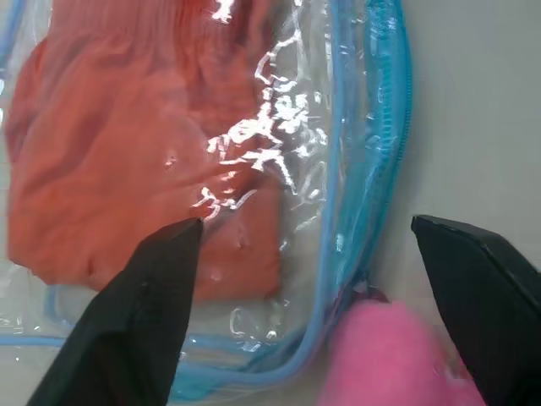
Depth of pixel x=175, y=175 from the viewer? Tell me briefly.
14.0 cm.
Pixel x=290, y=84 vs pixel x=177, y=354: how much deeper into the scene is the first? Answer in a sentence.
It's 7.2 cm deeper.
Next, the distance between pixel x=175, y=175 and pixel x=290, y=84. Tell me briefly.
Around 6.4 cm.
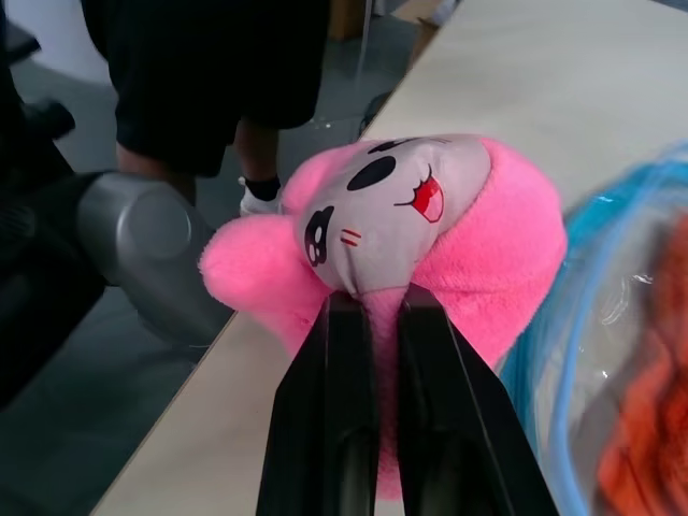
Depth of pixel x=419, y=493 from the viewer? Tell me briefly.
6.5 cm.
Next, the distance between pixel x=441, y=272 and pixel x=446, y=216. Tell me briefly.
Around 1.3 cm.
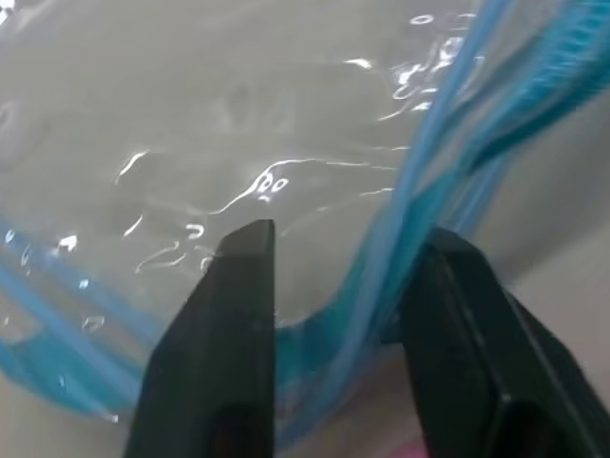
Depth of pixel x=415, y=348 from the viewer? Tell me briefly.
7.6 cm.
Next, the distance between pixel x=236, y=264 and pixel x=399, y=329. Tell me briefly.
Around 2.7 cm.
